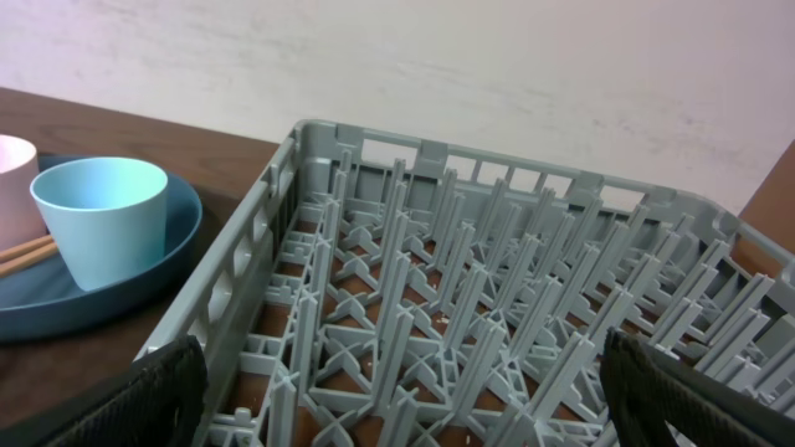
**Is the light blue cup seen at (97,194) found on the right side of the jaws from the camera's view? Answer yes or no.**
no

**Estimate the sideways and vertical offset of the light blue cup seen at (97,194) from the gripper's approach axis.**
0.22 m left / 0.03 m down

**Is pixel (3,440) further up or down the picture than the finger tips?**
down

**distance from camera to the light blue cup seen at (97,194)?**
0.29 m

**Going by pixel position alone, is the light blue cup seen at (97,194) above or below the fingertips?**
above

